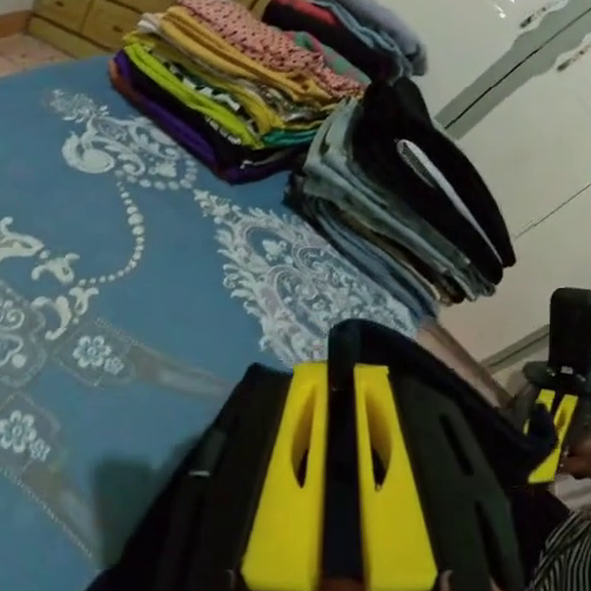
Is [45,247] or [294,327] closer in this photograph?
[45,247]

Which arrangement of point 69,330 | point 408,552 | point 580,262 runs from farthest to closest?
1. point 580,262
2. point 69,330
3. point 408,552

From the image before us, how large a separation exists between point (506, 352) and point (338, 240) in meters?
1.38

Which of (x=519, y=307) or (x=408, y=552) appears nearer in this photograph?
(x=408, y=552)

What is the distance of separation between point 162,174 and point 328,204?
266 millimetres

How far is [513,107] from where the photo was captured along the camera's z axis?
97.7 cm

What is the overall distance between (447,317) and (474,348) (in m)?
0.24

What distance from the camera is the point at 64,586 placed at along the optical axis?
17.0 centimetres

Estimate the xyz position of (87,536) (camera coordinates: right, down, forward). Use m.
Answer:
(-0.170, 0.172, 0.205)

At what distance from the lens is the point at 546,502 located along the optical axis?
14.91 inches

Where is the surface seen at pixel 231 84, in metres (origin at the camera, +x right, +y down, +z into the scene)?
(-0.100, -0.319, 0.494)

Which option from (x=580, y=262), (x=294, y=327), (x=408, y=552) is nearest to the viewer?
(x=408, y=552)

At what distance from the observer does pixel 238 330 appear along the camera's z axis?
0.41 meters

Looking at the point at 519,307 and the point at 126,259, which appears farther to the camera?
the point at 519,307

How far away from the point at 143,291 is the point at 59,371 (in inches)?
5.00

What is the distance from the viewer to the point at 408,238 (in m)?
0.56

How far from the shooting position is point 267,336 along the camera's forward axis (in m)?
0.43

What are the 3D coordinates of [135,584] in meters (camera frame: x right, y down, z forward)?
(-0.130, 0.203, 0.189)

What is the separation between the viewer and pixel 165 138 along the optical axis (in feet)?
1.82

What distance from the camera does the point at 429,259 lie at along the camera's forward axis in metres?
0.58

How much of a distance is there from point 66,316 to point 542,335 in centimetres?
176.6

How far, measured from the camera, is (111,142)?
482 mm

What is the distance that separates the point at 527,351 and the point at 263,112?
162.2cm
